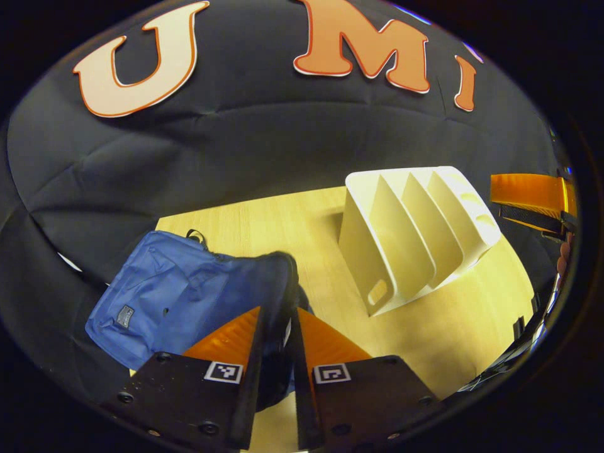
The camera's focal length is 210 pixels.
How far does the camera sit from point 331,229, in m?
Roughly 0.516 m from the viewpoint.
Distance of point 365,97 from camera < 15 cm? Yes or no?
No
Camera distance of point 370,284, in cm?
About 33.1 cm.
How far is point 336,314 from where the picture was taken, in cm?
The depth is 35.8 cm.
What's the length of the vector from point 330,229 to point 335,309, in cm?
Around 23.0 cm, point to point.
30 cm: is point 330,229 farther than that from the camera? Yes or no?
Yes
